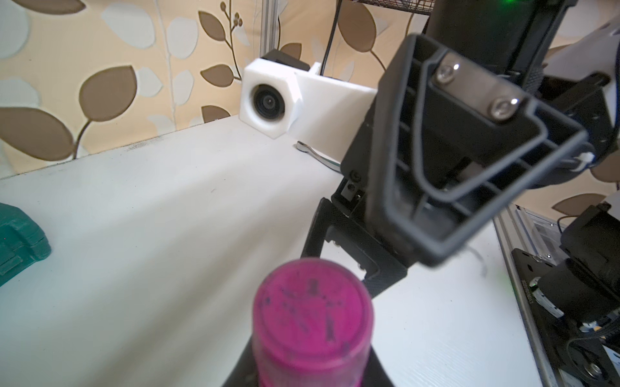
So how far away from us is pixel (404, 362) in this picture? Measure in centimetres. Around 22.3 cm.
I need the actual distance from pixel (473, 364) to pixel (119, 345), not the on-screen one. Measure in centimetres. roughly 35.1 cm
From this vantage point, how far off is pixel (192, 361)? Measure in centimetres. About 19.1 cm.
How far is pixel (192, 361) located from pixel (231, 14)? Measure in centimetres. Around 66.3 cm.
Which one is farther, camera-wise: pixel (231, 14) or pixel (222, 268)? Pixel (231, 14), by depth.
Estimate how far from the lens pixel (473, 364) is. Measure in centimetres. Maybe 23.5 cm.
How far back from the lens is pixel (367, 333)? Measure in centimetres. Looks like 6.2 cm.
Quick check: how far is pixel (367, 333) from pixel (404, 362)? Measure in centimetres. Estimated: 22.1 cm.
